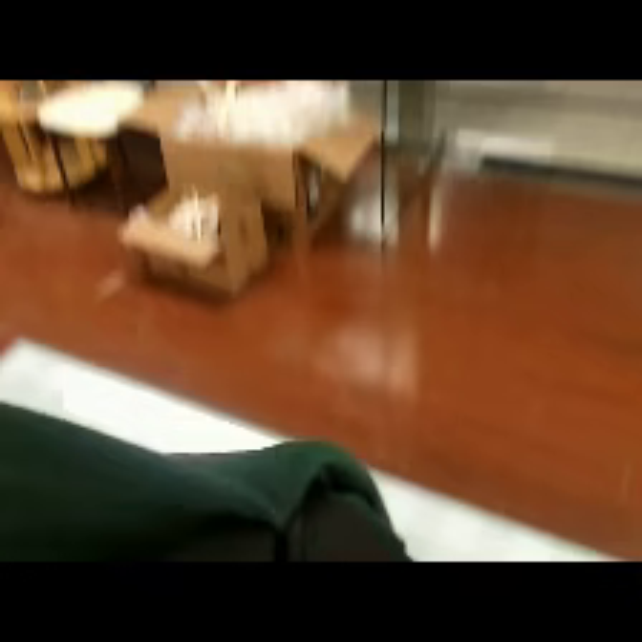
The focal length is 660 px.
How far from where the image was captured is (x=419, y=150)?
169.6 cm

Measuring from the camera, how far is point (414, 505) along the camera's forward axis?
80.1 cm

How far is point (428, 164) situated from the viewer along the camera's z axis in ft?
5.632

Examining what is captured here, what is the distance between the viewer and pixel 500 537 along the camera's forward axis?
30.07 inches

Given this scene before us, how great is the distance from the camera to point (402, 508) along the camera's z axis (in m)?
0.799

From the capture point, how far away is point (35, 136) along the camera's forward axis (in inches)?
74.28

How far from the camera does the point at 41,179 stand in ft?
6.391

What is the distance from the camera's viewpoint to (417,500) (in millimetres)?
808
